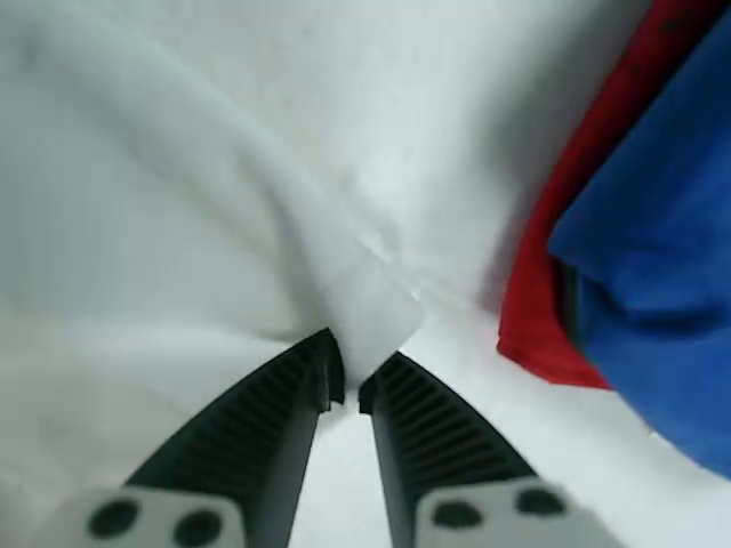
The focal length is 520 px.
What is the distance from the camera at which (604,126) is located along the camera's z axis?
0.135 meters

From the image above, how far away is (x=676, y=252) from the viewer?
0.098m

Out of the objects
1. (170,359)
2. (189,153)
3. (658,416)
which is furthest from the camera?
(170,359)

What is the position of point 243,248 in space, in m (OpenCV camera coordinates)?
(-0.034, -0.006, 0.155)

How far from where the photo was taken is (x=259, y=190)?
146 mm

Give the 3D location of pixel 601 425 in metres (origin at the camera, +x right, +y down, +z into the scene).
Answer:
(0.087, 0.057, 0.187)

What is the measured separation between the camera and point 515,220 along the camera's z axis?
15.7cm

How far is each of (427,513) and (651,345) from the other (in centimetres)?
6.1

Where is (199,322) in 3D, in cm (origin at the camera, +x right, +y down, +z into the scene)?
(-5.1, 1.8, 16.5)

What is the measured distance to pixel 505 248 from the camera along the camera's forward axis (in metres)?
0.161

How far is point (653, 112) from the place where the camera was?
0.114 metres

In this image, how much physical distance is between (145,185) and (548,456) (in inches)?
6.57

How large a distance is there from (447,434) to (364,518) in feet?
0.436

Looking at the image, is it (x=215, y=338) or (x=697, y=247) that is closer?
(x=697, y=247)

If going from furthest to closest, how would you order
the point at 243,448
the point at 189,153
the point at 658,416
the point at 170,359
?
the point at 170,359, the point at 189,153, the point at 658,416, the point at 243,448

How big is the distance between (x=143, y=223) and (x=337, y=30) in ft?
0.255

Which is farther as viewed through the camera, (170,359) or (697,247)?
(170,359)

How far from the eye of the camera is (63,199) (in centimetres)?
15.0

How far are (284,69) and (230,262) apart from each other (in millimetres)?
58

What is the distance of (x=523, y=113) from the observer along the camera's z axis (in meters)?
0.145

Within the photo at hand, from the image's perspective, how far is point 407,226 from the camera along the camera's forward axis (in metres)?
0.159

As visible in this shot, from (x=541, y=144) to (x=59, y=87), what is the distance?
0.132 meters

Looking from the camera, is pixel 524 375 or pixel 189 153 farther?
pixel 524 375
